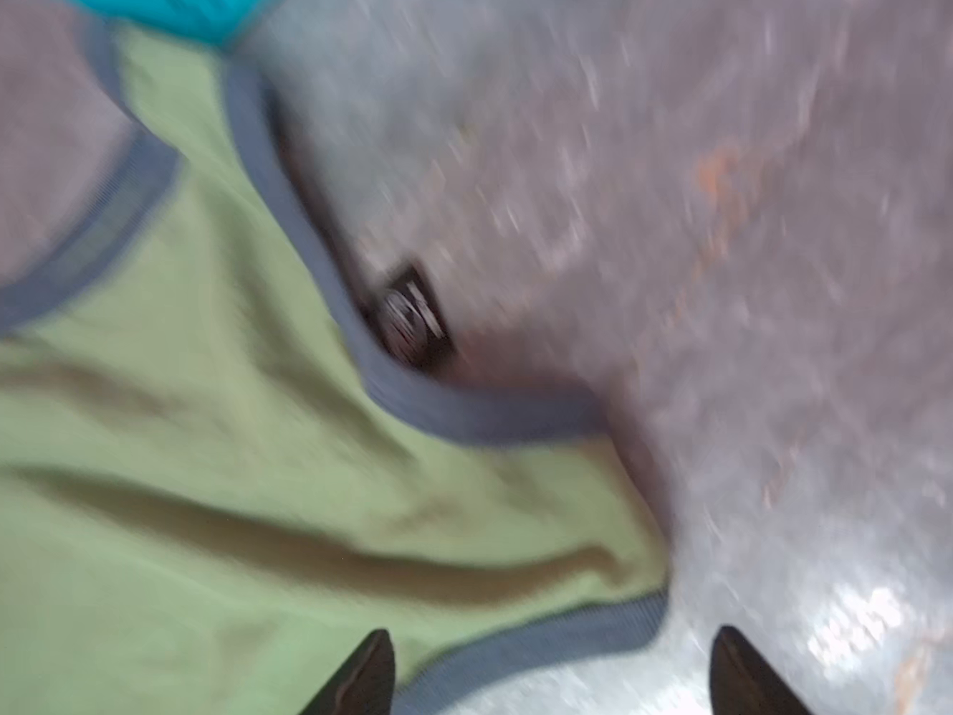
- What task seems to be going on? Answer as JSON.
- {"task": "handling a piece of clothing laid on a flat surface"}
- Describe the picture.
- A blurry close-up shows a light green garment with grey-blue trim on a shiny, mottled grey surface, with a small dark item beside it, a bit of turquoise at the top and two dark gripper tips at the bottom.
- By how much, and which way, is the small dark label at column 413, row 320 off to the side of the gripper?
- Left: 5.1 cm.
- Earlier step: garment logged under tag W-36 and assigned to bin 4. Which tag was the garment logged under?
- The garment was logged under tag W-36.
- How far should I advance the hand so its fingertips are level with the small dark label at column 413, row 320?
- 12.6 cm.
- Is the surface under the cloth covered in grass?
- No, it is a shiny, mottled grey surface.
